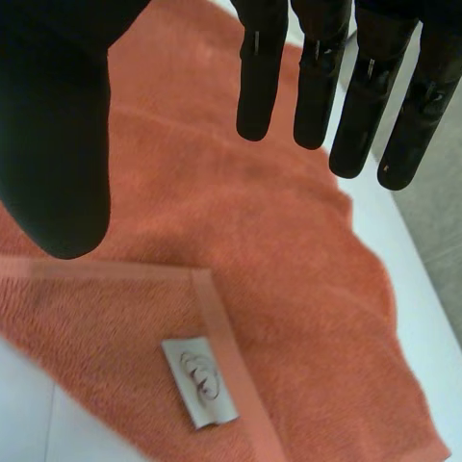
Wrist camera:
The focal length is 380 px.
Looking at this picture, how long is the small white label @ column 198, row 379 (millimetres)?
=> ~53mm.
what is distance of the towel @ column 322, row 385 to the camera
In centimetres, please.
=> ~30.1cm.
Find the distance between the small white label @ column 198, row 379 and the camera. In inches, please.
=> ~9.2in.
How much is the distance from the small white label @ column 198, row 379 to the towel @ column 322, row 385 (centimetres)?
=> ~11.6cm.
